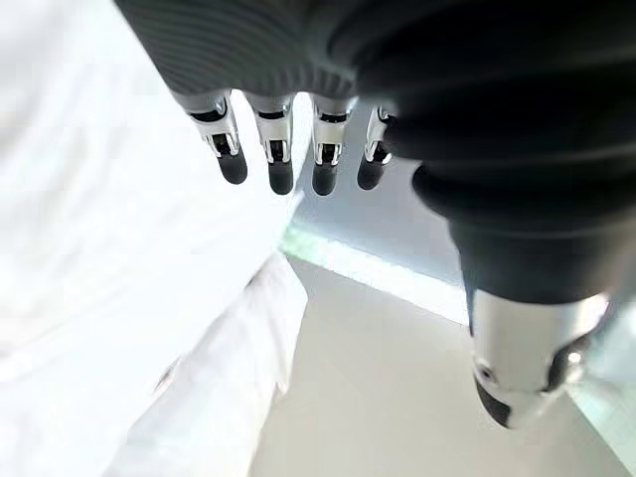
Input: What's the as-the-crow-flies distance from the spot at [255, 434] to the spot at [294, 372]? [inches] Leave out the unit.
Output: 9.8
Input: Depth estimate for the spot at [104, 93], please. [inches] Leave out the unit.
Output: 7.2
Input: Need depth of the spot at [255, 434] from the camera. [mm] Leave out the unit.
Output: 622
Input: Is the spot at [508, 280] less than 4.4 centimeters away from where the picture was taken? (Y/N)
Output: N
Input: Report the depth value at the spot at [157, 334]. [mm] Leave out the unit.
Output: 422
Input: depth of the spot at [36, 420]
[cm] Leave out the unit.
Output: 27.4
